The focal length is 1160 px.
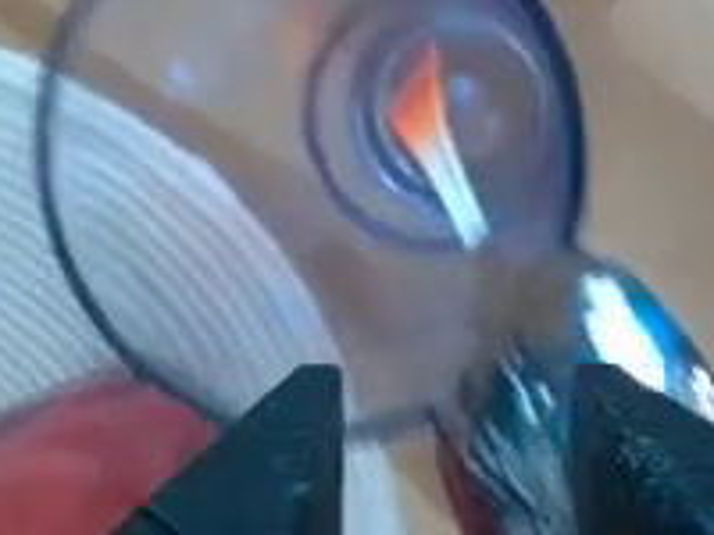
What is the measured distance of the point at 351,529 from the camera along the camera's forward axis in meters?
0.34

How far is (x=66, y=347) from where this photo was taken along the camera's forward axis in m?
0.36

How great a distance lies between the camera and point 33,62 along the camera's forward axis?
34.4 centimetres

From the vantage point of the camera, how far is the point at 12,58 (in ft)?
1.13

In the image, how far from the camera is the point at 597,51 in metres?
0.30

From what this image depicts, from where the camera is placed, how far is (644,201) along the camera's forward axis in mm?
302
